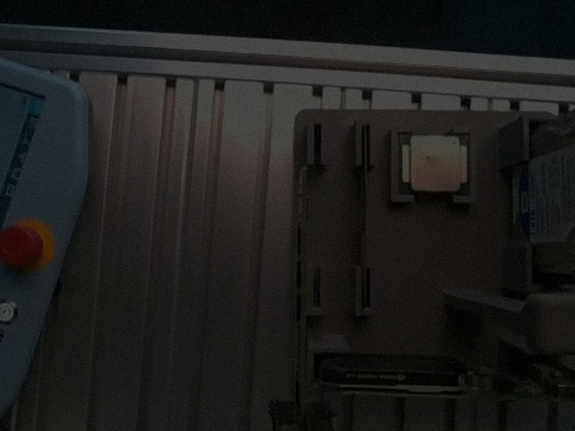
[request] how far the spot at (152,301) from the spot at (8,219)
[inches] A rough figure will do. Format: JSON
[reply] {"result_in": 5}
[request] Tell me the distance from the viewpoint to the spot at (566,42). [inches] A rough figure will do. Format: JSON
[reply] {"result_in": 51}
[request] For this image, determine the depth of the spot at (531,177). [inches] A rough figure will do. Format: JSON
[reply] {"result_in": 14}
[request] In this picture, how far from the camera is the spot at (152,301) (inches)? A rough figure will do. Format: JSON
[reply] {"result_in": 15}
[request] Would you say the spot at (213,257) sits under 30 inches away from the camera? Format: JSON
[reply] {"result": true}
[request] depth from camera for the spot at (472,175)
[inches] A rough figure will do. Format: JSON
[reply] {"result_in": 15}
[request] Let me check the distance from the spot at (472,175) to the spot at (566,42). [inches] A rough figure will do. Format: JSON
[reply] {"result_in": 47}
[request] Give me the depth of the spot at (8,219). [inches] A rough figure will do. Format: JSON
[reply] {"result_in": 14}
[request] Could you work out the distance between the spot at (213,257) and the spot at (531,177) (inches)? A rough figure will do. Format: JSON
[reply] {"result_in": 9}
